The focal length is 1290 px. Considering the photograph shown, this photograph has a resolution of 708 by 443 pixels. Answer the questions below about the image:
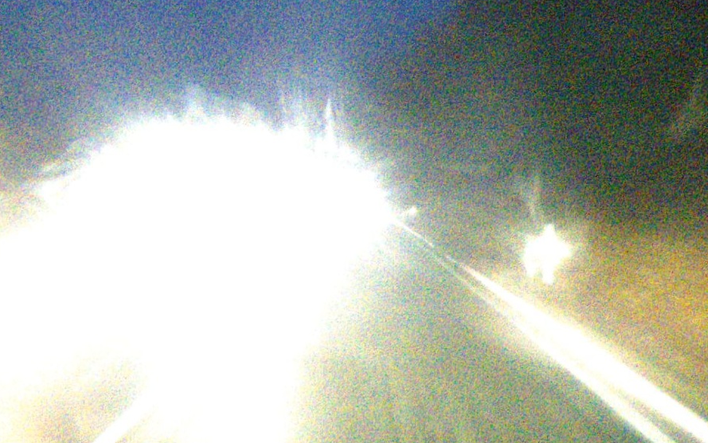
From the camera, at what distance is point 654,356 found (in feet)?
37.9

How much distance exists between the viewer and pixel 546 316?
16.0 m

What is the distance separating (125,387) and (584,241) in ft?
51.2

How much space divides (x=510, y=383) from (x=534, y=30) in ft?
97.8

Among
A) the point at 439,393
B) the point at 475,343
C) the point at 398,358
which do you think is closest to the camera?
the point at 439,393

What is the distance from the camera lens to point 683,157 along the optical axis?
90.2 feet

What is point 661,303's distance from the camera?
1487 centimetres

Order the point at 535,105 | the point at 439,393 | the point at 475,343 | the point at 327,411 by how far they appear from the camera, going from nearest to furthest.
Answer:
the point at 327,411, the point at 439,393, the point at 475,343, the point at 535,105

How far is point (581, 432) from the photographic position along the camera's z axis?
8.50 meters

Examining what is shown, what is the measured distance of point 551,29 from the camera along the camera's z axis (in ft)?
129

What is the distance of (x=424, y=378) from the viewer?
11014mm

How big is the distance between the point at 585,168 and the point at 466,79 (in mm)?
31373

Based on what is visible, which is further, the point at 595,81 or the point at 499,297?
the point at 595,81

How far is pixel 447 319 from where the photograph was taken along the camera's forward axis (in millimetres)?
16317

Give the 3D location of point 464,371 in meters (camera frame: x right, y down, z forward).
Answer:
(0.98, 1.27, 11.41)

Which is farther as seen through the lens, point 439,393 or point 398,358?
point 398,358

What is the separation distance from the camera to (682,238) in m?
17.2

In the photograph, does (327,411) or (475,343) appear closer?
(327,411)

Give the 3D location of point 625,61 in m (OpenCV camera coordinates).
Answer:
(6.96, -3.90, 32.64)

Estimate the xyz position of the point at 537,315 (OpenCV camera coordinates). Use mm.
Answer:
(2406, 1173, 16787)

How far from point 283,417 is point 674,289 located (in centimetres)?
738

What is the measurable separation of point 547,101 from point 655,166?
17.5 m

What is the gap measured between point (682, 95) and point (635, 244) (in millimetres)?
10219
